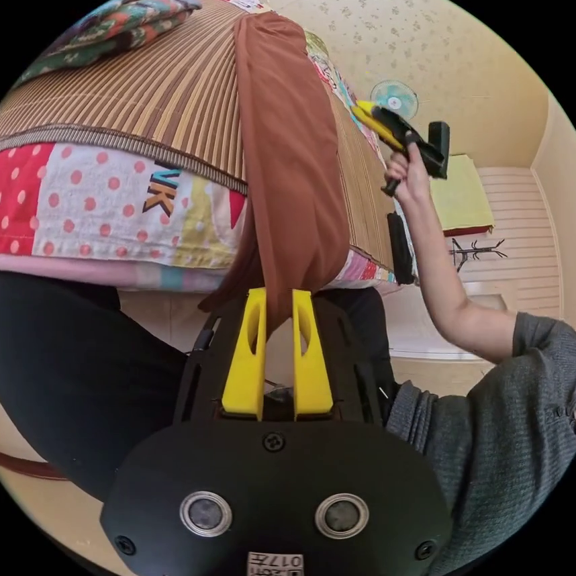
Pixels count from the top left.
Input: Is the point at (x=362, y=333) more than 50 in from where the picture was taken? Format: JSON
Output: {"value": false}
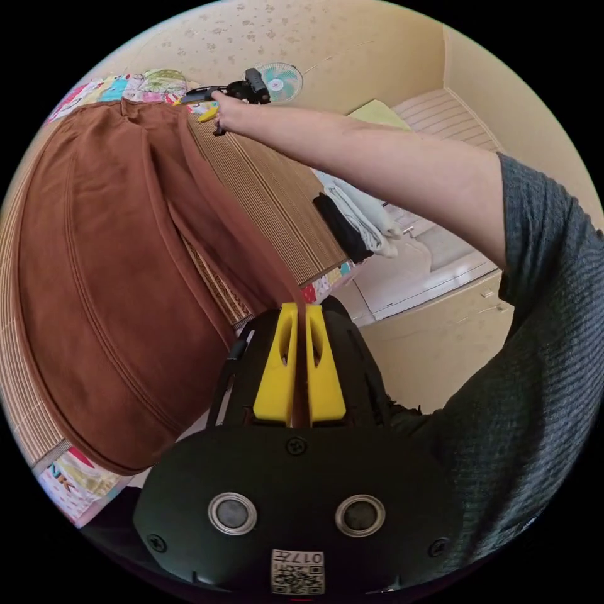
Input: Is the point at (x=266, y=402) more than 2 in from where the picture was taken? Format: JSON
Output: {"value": true}
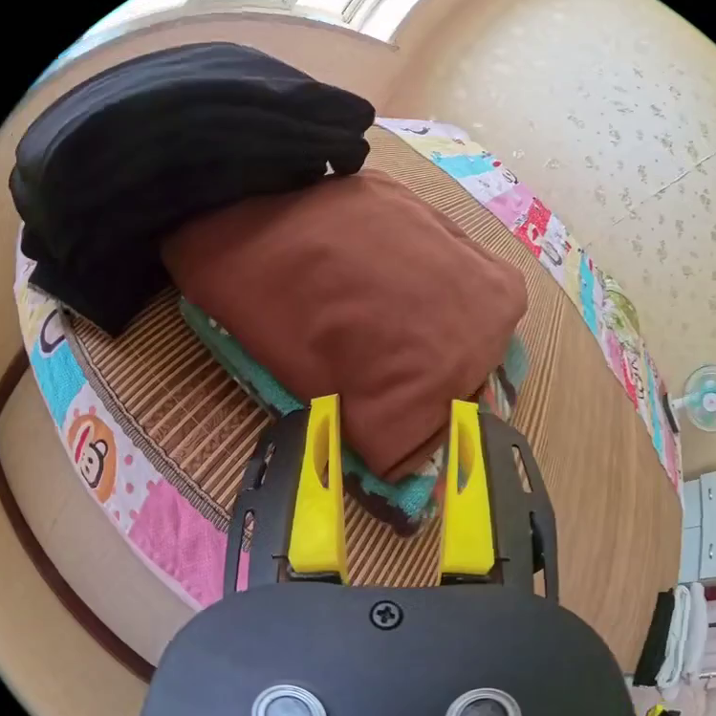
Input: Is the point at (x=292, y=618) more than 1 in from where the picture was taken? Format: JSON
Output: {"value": true}
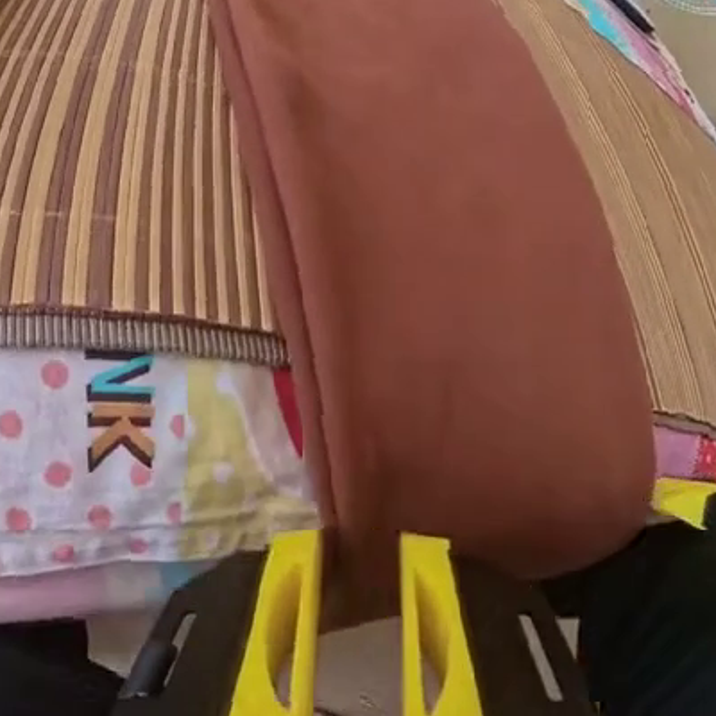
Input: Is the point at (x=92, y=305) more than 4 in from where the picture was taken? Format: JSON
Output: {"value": true}
